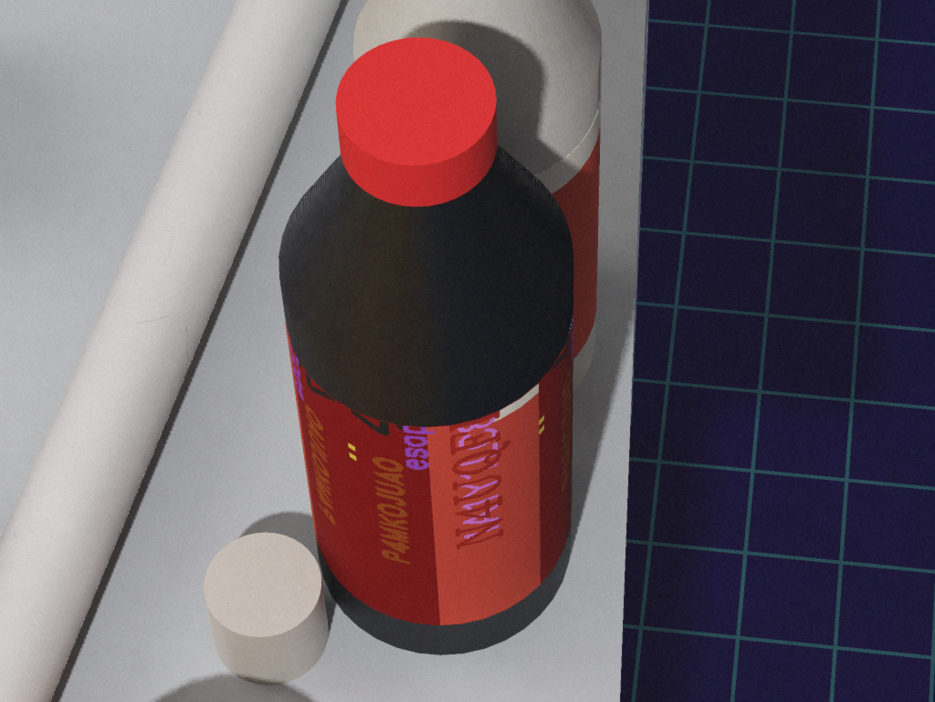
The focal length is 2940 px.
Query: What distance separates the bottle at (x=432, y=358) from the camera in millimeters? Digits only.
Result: 573
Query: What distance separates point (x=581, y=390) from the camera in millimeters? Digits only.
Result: 712
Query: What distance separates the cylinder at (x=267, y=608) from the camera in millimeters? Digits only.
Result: 655
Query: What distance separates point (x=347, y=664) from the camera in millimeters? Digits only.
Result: 674
